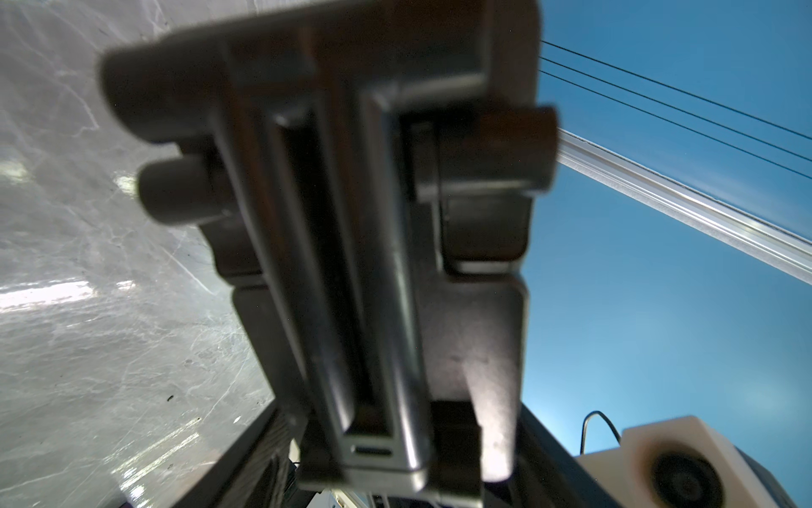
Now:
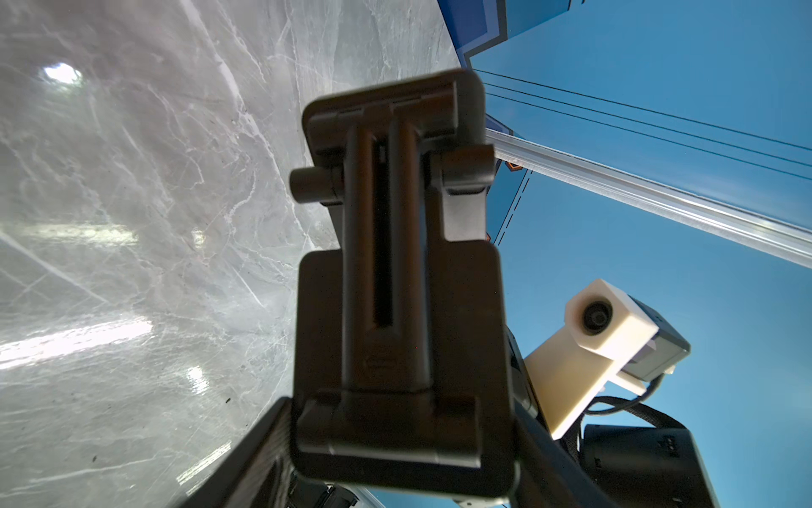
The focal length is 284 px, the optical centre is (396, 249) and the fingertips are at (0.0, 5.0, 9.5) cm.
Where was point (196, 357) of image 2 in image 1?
[115, 357]
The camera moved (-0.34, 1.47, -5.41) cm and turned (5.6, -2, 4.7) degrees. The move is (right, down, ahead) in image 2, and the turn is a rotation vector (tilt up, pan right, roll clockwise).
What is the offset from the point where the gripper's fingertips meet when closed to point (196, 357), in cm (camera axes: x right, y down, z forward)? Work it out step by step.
In image 1: (115, 357)
Lens distortion: small
Corrected for the turn = (115, 357) rotated by (-5.6, 2, -4.7) degrees = (132, 409)
Shift in x = 132 − 196 = -64 px
Pixels from centre = 132 − 396 = -264 px
Depth = (focal length × move right − pixels from centre × move ahead) / shift = (284 × (-0.34) − (-264) × (-5.41)) / (-64) = (-96.56 − 1428.24) / (-64) = -1524.8 / (-64) = 23.8 cm
Right of the camera ≈ -16.8 cm
Down from the camera ≈ 8.5 cm
From the fingertips = (right, down, depth) − fingertips = (-16.8, 8.5, 23.8) − (0.0, 5.0, 9.5) = (-16.8, 3.5, 14.3) cm
Between the fingers? no
